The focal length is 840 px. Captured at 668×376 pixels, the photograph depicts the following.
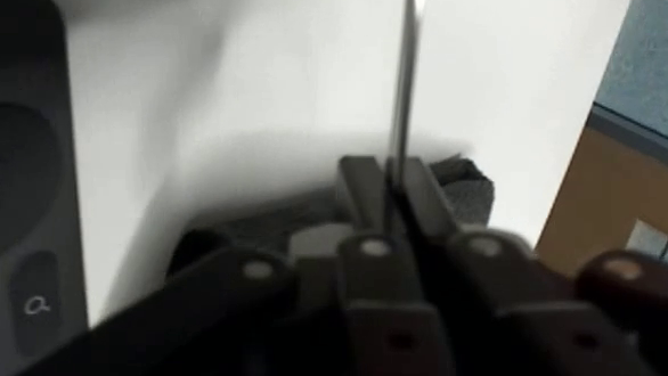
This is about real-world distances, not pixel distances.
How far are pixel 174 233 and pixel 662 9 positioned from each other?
2.10m

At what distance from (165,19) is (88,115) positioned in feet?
0.09

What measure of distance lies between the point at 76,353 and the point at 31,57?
7.9 centimetres

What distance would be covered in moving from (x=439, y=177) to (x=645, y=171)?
2111 mm

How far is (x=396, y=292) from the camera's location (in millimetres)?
118

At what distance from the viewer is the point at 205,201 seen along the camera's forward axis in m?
0.23

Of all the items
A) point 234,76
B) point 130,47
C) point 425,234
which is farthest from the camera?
point 234,76

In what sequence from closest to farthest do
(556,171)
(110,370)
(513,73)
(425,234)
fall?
(110,370) < (425,234) < (513,73) < (556,171)

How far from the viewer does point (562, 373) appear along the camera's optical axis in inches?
3.85

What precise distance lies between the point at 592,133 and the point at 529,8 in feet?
6.93

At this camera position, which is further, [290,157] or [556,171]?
[556,171]

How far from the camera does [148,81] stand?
0.19 metres

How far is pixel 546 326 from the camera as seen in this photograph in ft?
0.35

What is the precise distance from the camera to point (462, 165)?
1.067 feet

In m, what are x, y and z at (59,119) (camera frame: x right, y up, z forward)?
(-0.058, 0.014, 0.171)

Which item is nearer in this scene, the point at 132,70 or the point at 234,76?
the point at 132,70

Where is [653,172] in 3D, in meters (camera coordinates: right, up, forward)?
(0.808, 0.046, 2.273)

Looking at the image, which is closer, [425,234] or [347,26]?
[425,234]

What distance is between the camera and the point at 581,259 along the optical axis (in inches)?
98.88

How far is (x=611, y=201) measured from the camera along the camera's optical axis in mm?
2380

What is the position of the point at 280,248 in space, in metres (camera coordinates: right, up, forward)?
(-0.015, -0.017, 0.236)

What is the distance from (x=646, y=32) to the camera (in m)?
2.16

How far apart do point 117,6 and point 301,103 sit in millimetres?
77
